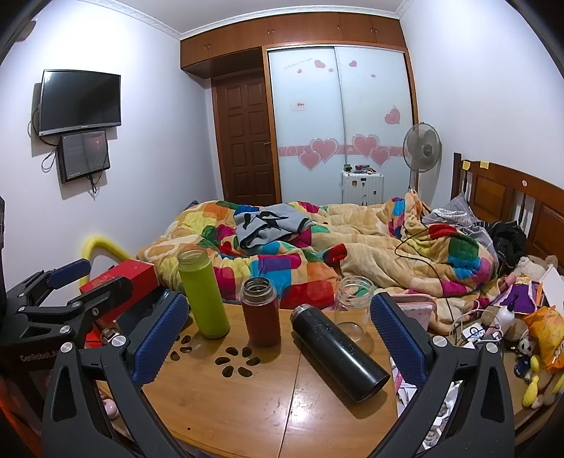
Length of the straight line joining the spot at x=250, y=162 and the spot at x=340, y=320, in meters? Just about 2.832 m.
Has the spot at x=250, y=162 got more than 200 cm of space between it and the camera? yes
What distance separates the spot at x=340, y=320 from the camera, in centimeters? I'd estimate 35.5 cm.
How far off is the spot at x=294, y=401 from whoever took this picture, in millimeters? It's roughly 258 mm from the lens.
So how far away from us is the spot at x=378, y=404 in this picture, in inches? 8.9 in or so.
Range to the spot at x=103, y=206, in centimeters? That's 119.0 cm.
